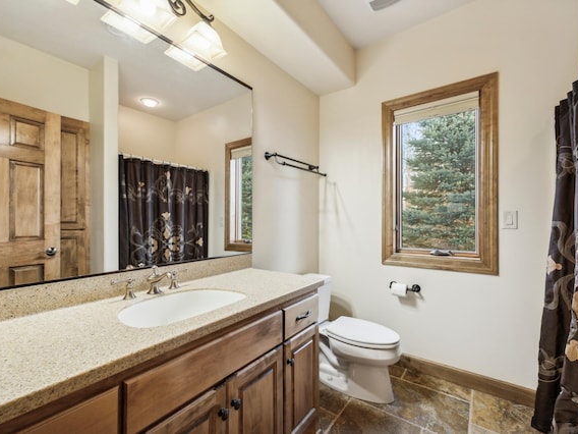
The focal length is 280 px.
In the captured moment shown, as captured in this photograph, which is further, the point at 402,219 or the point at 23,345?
the point at 402,219

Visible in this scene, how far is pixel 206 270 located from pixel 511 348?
192 cm

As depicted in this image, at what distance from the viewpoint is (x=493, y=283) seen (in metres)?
1.80

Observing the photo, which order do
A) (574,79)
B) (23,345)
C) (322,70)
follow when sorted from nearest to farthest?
(23,345) → (574,79) → (322,70)

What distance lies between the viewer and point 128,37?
121cm

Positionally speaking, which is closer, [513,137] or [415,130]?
[513,137]

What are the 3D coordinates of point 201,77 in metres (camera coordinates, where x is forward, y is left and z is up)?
(1.53, 0.49, 0.78)

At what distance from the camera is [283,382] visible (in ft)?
3.82

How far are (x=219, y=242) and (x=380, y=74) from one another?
6.01 ft

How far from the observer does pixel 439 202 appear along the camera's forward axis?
2072mm

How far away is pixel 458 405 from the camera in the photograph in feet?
5.58

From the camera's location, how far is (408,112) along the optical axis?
2125mm

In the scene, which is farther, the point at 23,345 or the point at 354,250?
the point at 354,250

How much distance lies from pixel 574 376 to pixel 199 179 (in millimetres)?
1961

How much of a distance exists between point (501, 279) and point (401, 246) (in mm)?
638

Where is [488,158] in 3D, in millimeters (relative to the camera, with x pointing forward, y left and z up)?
(1821, -1285, 377)

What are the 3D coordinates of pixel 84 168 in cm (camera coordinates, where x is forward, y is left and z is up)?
(106, 81, 19)

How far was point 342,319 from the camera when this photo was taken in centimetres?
199

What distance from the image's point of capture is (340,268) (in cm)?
240

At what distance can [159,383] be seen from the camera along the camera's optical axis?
70cm

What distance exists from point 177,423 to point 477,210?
2.05m

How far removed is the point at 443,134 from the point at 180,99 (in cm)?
182

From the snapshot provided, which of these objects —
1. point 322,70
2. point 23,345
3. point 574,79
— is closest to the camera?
point 23,345
